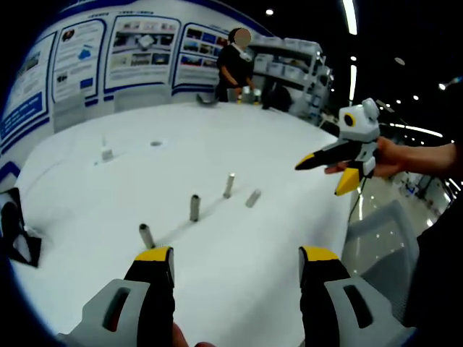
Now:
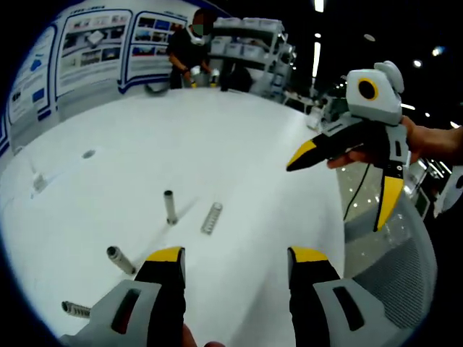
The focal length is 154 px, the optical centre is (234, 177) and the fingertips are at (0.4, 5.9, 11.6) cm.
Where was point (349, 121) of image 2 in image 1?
[340, 142]
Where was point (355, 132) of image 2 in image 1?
[342, 148]
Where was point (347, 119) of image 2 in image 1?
[339, 141]
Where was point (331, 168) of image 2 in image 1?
[327, 173]
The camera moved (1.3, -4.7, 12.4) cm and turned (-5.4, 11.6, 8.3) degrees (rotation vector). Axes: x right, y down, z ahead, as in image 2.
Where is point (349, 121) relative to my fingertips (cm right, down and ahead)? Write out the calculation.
In image 1: (340, 142)
Lens distortion: too large to triangulate
Estimated depth ≈ 15.0 cm
Right of the camera ≈ 15.2 cm
Down from the camera ≈ -7.4 cm
From the fingertips = (right, down, depth) - fingertips = (15.2, -7.4, 15.0) - (0.4, 5.9, 11.6) = (14.8, -13.3, 3.4) cm
Would the fingertips close on that exact spot? no
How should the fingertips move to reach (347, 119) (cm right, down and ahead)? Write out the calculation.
In image 1: (339, 141)
Lens distortion: too large to triangulate
Estimated depth ≈ 15.4 cm
Right of the camera ≈ 15.2 cm
Down from the camera ≈ -7.7 cm
From the fingertips = (right, down, depth) - fingertips = (15.2, -7.7, 15.4) - (0.4, 5.9, 11.6) = (14.8, -13.6, 3.8) cm
Would the fingertips close on that exact spot? no
